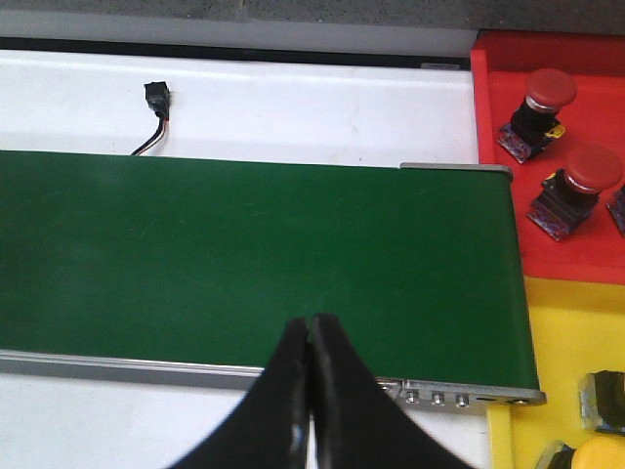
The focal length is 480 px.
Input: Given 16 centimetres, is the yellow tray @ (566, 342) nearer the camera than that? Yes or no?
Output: No
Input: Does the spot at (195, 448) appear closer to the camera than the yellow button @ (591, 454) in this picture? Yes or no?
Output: Yes
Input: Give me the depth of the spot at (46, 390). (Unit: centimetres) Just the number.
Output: 34.4
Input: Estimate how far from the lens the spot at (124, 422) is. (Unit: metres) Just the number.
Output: 0.332
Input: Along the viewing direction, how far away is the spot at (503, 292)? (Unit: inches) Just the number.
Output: 11.7
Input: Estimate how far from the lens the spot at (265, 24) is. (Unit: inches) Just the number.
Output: 18.3
